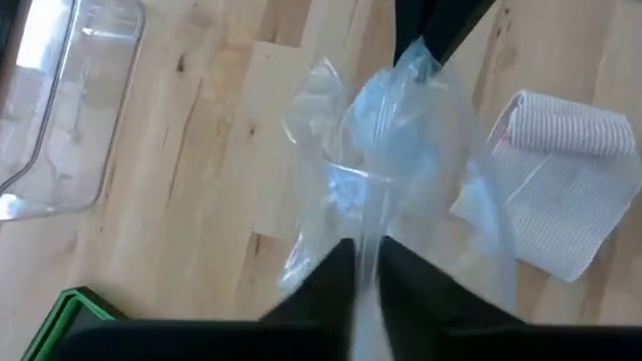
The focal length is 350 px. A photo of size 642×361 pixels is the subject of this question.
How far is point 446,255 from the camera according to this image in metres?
0.301

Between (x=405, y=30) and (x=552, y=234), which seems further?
(x=552, y=234)

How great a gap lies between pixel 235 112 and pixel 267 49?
6.9cm

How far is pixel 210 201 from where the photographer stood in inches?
13.35

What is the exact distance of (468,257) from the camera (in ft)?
0.980

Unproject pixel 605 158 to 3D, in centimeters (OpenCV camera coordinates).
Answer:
(22.1, -1.7, 26.4)

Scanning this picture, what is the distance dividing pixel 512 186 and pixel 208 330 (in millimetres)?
312

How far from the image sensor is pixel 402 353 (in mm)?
81

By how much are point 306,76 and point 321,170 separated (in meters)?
0.091

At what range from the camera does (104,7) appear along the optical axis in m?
0.371

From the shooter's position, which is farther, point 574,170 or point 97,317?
point 97,317

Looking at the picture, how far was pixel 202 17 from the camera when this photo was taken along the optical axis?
35.4 centimetres

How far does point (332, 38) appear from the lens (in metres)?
0.334

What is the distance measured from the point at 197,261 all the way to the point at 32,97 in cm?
25.1

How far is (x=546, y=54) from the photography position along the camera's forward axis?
0.304 m

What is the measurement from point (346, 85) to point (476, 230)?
0.175 metres

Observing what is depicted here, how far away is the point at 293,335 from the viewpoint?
34 millimetres

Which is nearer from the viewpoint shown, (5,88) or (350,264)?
(350,264)

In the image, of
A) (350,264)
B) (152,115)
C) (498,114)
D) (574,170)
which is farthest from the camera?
(152,115)

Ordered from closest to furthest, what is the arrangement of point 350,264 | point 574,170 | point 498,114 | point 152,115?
point 350,264
point 574,170
point 498,114
point 152,115

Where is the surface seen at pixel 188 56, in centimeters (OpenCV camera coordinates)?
(-13.2, -12.3, 35.3)

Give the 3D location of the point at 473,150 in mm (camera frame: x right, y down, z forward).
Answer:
(134, -26, 302)

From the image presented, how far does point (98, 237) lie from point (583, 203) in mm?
450
